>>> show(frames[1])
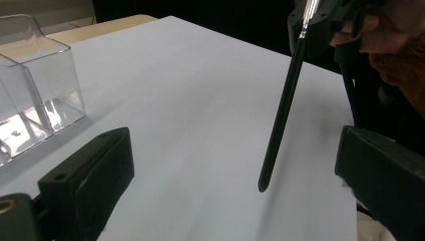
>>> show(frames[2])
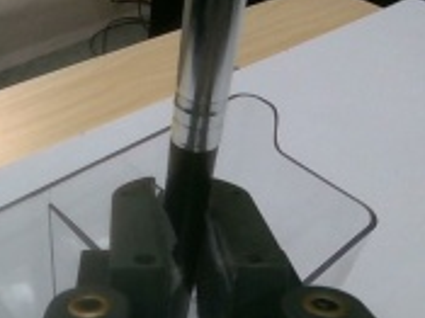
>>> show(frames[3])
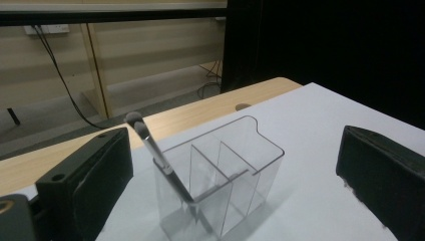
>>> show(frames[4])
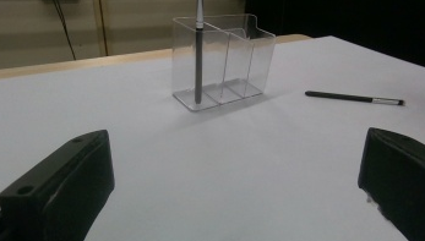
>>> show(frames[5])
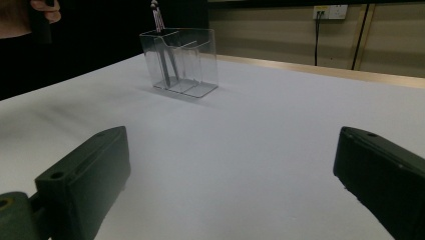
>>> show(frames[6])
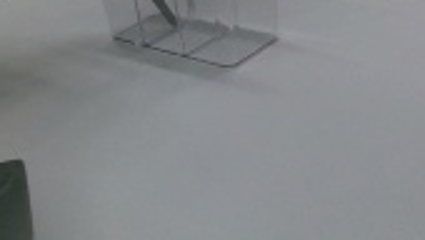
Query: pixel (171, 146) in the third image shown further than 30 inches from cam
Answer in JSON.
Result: {"estimate": false}
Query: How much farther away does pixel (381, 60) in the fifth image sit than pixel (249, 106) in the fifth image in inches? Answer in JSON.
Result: {"estimate_in": 35.1}
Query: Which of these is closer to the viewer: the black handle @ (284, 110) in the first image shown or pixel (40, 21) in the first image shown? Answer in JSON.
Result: {"estimate": "black handle @ (284, 110) in the first image shown"}
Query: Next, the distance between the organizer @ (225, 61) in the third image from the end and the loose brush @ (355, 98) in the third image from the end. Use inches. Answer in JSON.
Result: {"estimate_in": 8.9}
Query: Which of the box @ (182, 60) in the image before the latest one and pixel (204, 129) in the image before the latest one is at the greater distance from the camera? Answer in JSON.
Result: {"estimate": "box @ (182, 60) in the image before the latest one"}
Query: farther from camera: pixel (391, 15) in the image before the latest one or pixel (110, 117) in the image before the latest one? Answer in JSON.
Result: {"estimate": "pixel (391, 15) in the image before the latest one"}
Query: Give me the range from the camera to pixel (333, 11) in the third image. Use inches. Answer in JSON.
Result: {"estimate_in": 39.2}
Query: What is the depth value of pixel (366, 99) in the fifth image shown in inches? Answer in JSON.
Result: {"estimate_in": 12.1}
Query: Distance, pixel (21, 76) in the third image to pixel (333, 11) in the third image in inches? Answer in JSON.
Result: {"estimate_in": 59.4}
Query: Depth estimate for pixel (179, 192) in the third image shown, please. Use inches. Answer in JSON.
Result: {"estimate_in": 6.5}
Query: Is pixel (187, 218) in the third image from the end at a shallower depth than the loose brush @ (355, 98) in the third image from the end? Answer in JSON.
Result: {"estimate": true}
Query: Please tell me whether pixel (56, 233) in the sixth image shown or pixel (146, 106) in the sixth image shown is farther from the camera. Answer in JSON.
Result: {"estimate": "pixel (146, 106) in the sixth image shown"}
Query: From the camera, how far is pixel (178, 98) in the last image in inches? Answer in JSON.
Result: {"estimate_in": 13.4}
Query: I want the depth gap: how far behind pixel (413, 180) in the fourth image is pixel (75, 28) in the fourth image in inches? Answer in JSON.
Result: {"estimate_in": 49.2}
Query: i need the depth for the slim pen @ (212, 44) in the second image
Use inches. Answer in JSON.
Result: {"estimate_in": 3.0}
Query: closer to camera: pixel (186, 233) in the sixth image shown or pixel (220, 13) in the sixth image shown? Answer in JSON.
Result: {"estimate": "pixel (186, 233) in the sixth image shown"}
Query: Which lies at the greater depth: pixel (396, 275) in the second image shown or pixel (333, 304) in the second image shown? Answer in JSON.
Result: {"estimate": "pixel (396, 275) in the second image shown"}
